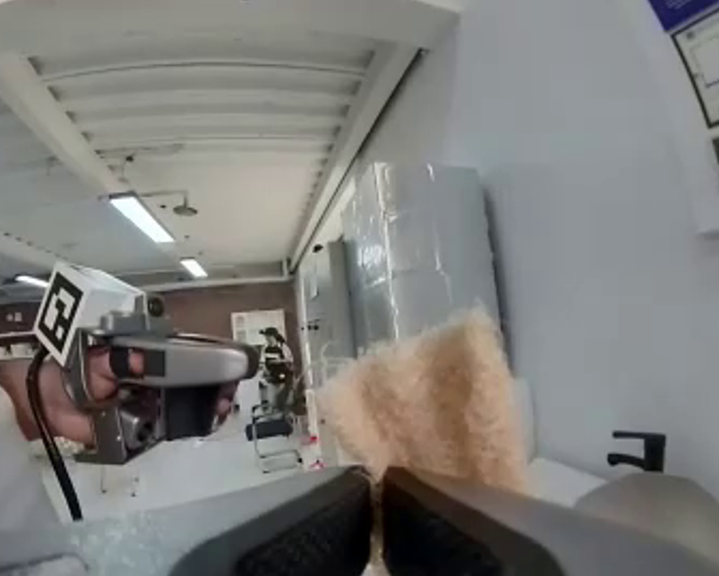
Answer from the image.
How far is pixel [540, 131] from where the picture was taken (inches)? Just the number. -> 30.6
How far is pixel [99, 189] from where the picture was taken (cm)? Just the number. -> 224.2
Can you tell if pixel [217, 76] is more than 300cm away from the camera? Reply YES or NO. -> NO
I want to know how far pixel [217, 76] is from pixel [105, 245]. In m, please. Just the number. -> 3.352
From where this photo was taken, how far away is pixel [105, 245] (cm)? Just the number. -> 368.3
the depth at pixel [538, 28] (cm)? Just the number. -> 70.7
